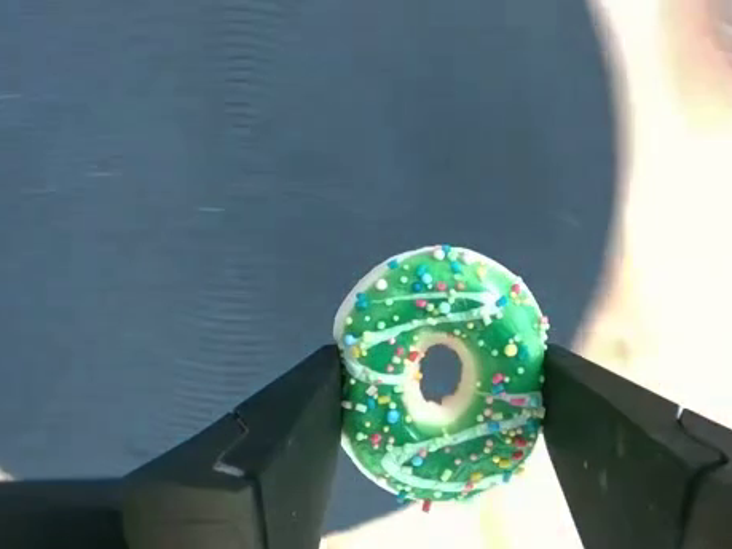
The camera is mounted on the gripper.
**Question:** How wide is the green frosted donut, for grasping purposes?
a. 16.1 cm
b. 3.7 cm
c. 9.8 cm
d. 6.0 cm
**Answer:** b. 3.7 cm

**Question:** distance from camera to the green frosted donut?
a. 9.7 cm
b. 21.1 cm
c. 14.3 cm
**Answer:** a. 9.7 cm

